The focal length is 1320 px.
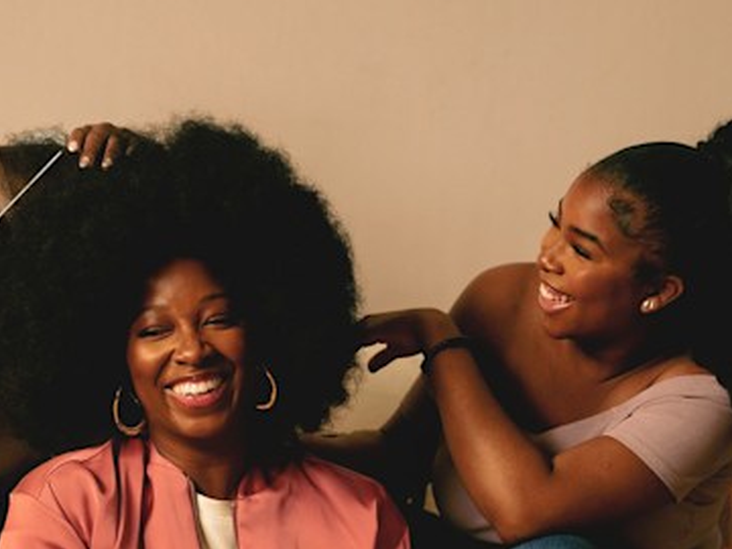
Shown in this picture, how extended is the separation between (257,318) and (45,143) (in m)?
0.52

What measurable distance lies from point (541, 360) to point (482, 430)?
0.22 meters

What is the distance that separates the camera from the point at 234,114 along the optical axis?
2.50m

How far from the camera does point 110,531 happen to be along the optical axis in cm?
140

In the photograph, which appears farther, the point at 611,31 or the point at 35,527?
the point at 611,31

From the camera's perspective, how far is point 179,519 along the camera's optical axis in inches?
56.3

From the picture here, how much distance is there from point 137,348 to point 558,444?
561 millimetres

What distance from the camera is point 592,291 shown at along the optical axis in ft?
5.21

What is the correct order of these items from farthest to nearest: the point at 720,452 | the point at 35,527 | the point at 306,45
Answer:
the point at 306,45 > the point at 720,452 > the point at 35,527

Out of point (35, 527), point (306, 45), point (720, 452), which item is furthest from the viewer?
point (306, 45)

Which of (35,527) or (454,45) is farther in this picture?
(454,45)

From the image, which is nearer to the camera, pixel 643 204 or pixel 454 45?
pixel 643 204

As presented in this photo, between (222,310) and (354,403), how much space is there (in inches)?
33.2

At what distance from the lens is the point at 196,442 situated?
1473 mm

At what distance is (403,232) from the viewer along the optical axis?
2538mm

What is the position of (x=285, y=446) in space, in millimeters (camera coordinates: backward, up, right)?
(-1607, -210, -98)

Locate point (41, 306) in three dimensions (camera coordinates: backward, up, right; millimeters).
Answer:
(-1483, -36, -370)

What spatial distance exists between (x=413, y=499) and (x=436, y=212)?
31.4 inches

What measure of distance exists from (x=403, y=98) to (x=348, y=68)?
0.39ft

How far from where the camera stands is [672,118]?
8.34 ft

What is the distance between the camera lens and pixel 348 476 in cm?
155

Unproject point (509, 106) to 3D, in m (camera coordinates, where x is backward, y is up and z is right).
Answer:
(-2.52, 0.32, 0.27)

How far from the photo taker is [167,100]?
251 centimetres
